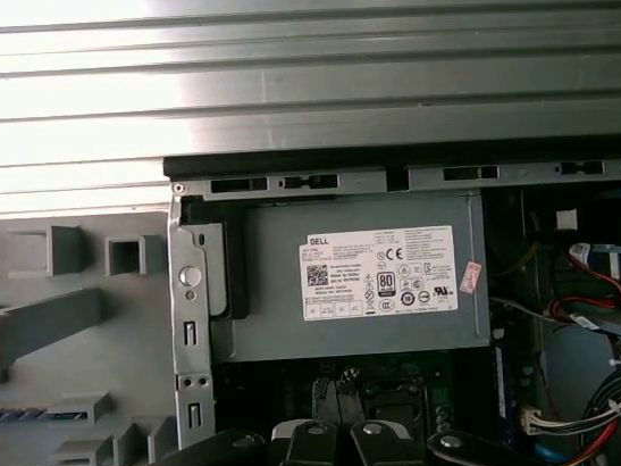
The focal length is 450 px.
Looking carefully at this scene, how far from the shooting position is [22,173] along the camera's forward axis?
377 mm

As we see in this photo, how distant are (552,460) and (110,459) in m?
0.344

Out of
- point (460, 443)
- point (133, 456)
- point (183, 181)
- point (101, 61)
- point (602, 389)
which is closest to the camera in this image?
point (460, 443)

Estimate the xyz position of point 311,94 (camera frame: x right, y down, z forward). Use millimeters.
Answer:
(1, -118, 383)

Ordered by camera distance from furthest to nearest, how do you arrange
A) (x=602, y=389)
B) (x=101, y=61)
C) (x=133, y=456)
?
(x=101, y=61) → (x=133, y=456) → (x=602, y=389)

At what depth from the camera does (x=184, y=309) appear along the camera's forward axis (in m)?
0.209

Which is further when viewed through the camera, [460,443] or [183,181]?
[183,181]

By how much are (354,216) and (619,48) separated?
1.099ft

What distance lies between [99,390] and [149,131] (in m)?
0.220

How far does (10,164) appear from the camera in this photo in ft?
1.237

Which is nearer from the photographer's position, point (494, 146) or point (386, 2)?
point (494, 146)

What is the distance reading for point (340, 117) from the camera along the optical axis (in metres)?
0.383

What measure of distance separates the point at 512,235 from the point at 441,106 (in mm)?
125

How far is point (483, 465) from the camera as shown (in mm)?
86

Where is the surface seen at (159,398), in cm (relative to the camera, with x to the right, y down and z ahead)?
(-12.5, 13.7, 37.3)

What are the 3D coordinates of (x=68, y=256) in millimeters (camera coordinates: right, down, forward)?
(-192, 18, 354)

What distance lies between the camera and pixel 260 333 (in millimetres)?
223

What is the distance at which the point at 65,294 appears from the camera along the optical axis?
1.094ft

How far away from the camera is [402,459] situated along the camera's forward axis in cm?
8.9

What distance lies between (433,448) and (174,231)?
153 millimetres

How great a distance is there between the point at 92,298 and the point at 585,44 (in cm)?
47.1

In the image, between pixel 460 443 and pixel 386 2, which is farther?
pixel 386 2

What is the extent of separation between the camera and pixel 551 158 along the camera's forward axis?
0.217 meters
